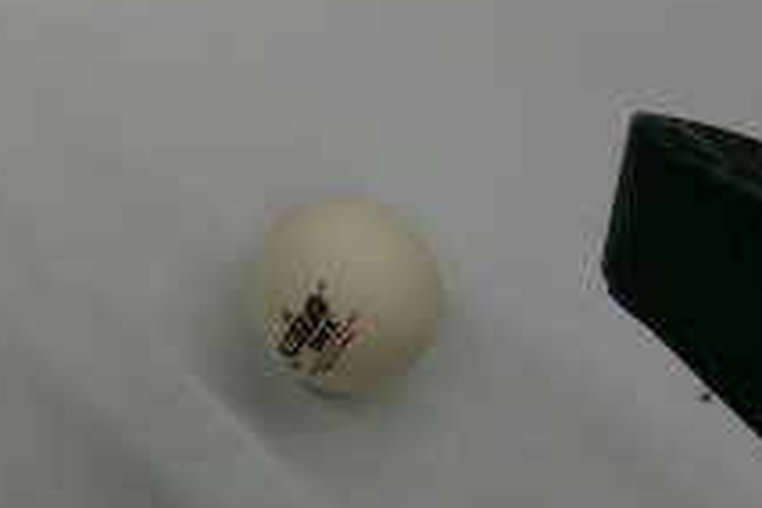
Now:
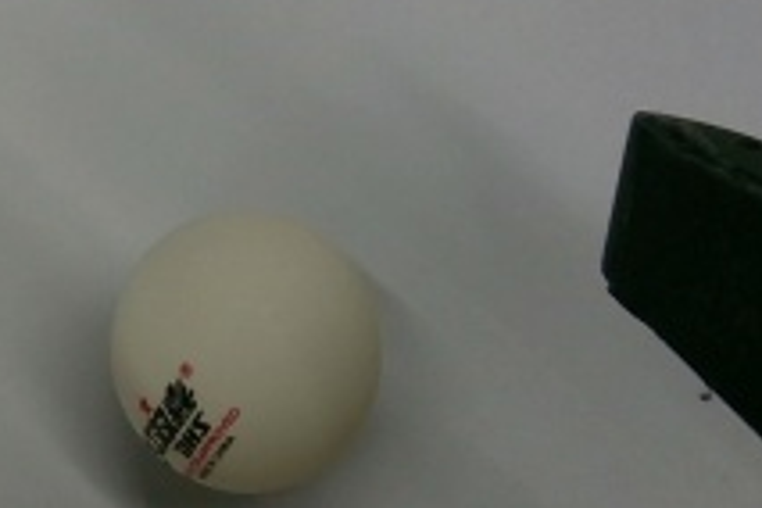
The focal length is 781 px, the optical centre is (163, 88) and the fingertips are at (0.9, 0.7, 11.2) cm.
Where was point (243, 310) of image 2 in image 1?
[359, 248]
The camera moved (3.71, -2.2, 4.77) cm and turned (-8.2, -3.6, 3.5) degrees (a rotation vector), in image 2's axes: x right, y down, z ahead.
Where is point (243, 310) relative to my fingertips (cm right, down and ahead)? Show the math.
Match in image 1: (359, 248)
Lens distortion: small
With the camera's turn undone = (359, 248) rotated by (8.2, 3.6, -3.5) degrees = (414, 122)
Parallax in y = 122 − 310 = -188 px
Pixels from centre = 122 − 88 = 34 px
Depth = (focal length × move down − pixels from centre × move ahead) / parallax = (781 × (-2.2) − 34 × 4.77) / (-188) = (-1718.2 − 162.18) / (-188) = -1880.38 / (-188) = 10.0 cm
Right of the camera = (x − centre x) × depth / focal length = (243 − 163) × 10.0 / 781 = 1.0 cm
Down from the camera = (y − centre y) × depth / focal length = (310 − 88) × 10.0 / 781 = 2.8 cm
From the fingertips = (right, down, depth) − fingertips = (1.0, 2.8, 10.0) − (0.9, 0.7, 11.2) = (0.1, 2.1, -1.2) cm
Between the fingers? maybe
